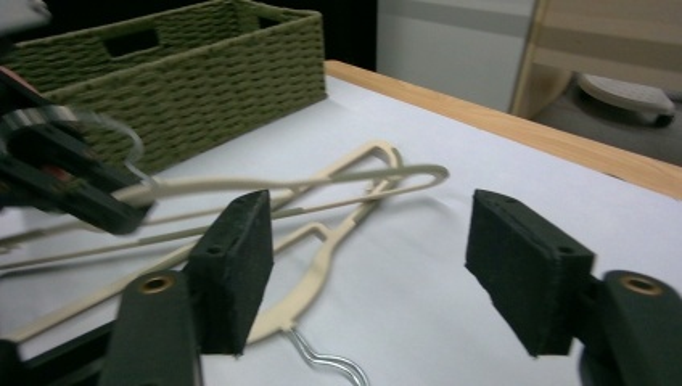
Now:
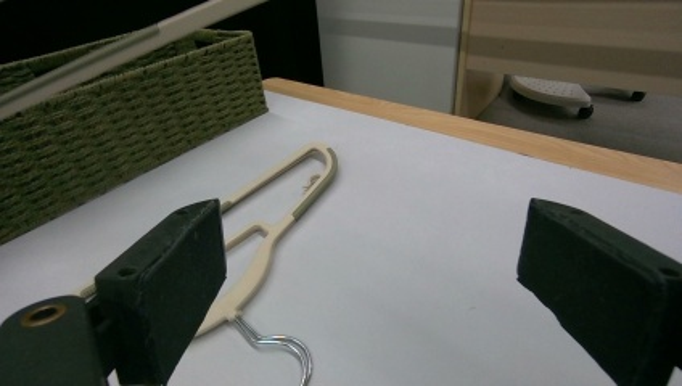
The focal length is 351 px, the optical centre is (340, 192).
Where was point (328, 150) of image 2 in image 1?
[393, 150]
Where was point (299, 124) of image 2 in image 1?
[360, 116]
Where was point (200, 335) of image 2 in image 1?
[253, 342]
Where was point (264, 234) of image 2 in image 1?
[322, 237]
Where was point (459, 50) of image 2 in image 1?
[527, 42]
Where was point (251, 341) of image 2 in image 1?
[306, 358]
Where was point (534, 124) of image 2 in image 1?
[600, 129]
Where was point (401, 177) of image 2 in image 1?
[471, 189]
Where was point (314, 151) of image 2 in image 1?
[376, 149]
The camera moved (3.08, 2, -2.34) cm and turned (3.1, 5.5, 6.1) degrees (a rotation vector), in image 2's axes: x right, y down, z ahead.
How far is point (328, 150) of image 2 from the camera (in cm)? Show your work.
In image 1: (393, 150)
Lens distortion: small
Corrected for the turn = (393, 150) rotated by (-3.1, -5.5, -6.1) degrees = (355, 166)
Parallax in x = 355 - 328 = 27 px
Pixels from centre = 355 - 340 = 15 px
Depth = (focal length * move right - pixels from centre * move ahead) / parallax = (351 * 3.08 - 15 * (-2.34)) / 27 = (1081.08 - (-35.1)) / 27 = 1116.18 / 27 = 41.3 cm
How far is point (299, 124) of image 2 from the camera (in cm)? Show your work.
In image 1: (360, 116)
Lens distortion: small
Corrected for the turn = (360, 116) rotated by (-3.1, -5.5, -6.1) degrees = (319, 136)
Parallax in x = 319 - 299 = 20 px
Pixels from centre = 319 - 340 = -21 px
Depth = (focal length * move right - pixels from centre * move ahead) / parallax = (351 * 3.08 - (-21) * (-2.34)) / 20 = (1081.08 - 49.14) / 20 = 1031.94 / 20 = 51.6 cm
